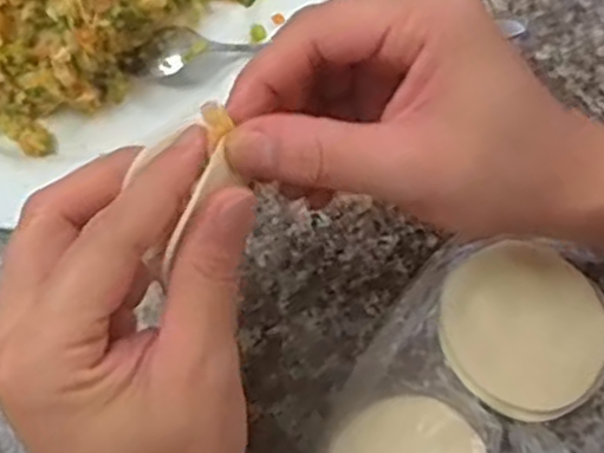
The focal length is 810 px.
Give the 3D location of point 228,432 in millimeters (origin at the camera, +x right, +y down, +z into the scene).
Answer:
(-24, 68, 270)

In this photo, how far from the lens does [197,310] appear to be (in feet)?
0.855

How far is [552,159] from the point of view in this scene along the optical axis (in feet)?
0.904

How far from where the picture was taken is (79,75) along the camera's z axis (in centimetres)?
36.5

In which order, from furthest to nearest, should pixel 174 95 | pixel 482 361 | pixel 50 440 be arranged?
pixel 174 95 → pixel 482 361 → pixel 50 440

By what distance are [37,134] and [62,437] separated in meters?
0.179

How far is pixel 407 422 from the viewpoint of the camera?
323 mm

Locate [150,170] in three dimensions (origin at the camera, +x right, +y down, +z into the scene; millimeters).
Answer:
(-48, -18, 263)

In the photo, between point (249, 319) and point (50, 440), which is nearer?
point (50, 440)

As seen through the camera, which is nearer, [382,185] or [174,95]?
[382,185]

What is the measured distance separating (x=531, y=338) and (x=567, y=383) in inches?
0.96

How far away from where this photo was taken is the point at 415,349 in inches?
14.21

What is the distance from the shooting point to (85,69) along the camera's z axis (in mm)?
364

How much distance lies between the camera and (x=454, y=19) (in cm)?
26.4

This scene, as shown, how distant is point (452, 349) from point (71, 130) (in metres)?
0.203

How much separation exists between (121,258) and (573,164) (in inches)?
6.11

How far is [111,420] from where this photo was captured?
252mm

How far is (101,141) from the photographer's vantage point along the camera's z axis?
0.387m

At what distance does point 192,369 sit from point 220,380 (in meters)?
0.011

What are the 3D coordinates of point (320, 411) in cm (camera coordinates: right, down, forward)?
(0.9, 8.2, 36.2)

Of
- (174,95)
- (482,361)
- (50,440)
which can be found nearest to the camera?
(50,440)
